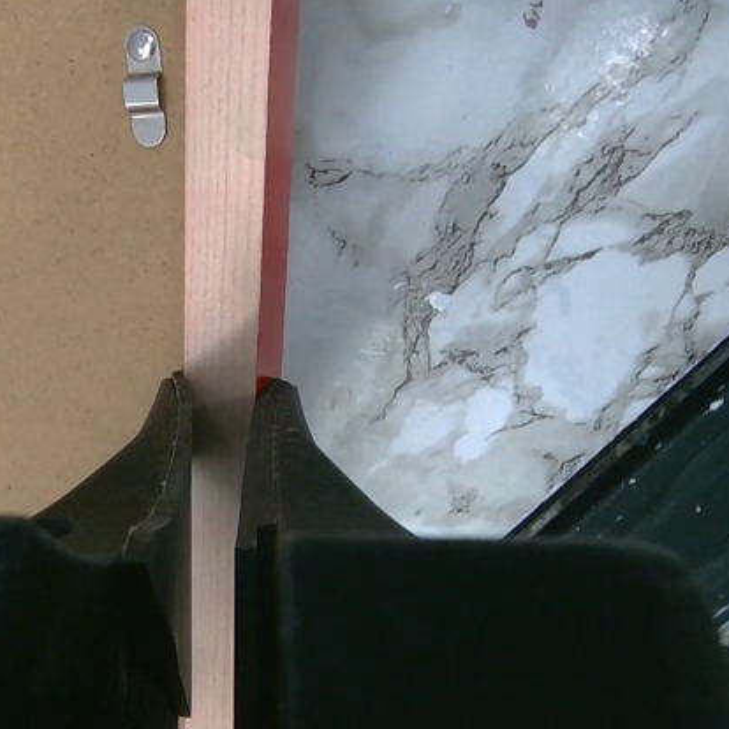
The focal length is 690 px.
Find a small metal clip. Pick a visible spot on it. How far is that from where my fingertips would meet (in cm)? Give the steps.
Where the fingertips would meet: pixel (237, 401), depth ≈ 14.9 cm
Small metal clip: pixel (143, 46), depth ≈ 15.4 cm
Forward = object depth - fingertip depth = 15.4 - 14.9 = 0.5 cm
Right of the fingertips ≈ -2.1 cm
Down from the fingertips ≈ -7.9 cm
Distance = √(forward² + right² + down²) = √(0.5² + (-2.1)² + (-7.9)²) = 8.2 cm
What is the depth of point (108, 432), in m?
0.184
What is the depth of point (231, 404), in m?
0.130
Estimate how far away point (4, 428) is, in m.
0.190
